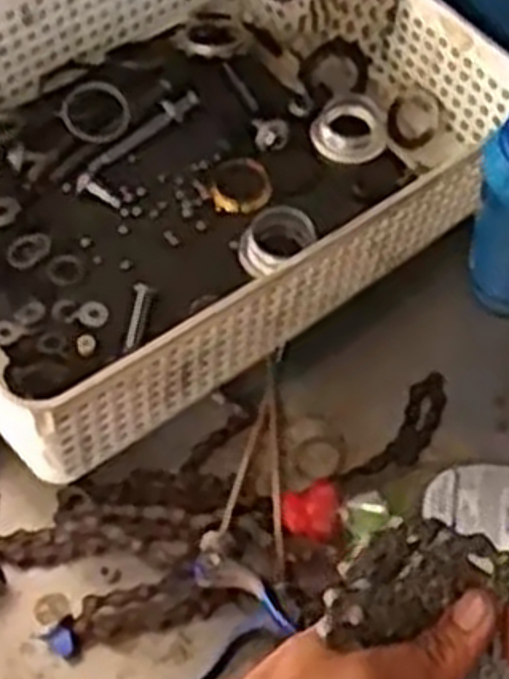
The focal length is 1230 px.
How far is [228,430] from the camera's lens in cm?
67.7

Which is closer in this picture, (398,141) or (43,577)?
(43,577)

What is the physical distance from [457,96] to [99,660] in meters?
0.364

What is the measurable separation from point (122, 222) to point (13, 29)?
128mm

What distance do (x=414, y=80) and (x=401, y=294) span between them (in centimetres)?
12.5

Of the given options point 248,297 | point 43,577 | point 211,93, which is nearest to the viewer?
point 248,297

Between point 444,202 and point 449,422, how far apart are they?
0.406ft

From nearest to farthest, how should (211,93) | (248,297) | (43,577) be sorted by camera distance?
(248,297), (43,577), (211,93)

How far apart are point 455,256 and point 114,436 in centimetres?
23.5

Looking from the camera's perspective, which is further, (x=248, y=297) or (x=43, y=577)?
(x=43, y=577)

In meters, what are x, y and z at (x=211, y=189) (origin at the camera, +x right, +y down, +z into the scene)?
(-0.024, -0.084, 0.688)

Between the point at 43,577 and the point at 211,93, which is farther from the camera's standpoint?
the point at 211,93

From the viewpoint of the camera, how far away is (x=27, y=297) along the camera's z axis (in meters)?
0.649

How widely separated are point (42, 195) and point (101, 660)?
0.255 meters

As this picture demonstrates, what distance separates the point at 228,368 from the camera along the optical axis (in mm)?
618

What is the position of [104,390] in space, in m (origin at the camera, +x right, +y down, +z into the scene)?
(-0.067, 0.023, 0.547)

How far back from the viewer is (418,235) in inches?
25.55

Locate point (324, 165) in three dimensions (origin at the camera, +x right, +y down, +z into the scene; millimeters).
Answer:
(40, -99, 704)

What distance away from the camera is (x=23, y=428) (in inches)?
21.02

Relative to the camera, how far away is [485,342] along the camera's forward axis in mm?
692

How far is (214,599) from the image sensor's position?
61.7 centimetres

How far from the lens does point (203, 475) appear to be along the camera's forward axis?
655 mm

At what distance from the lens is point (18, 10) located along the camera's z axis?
0.691 meters
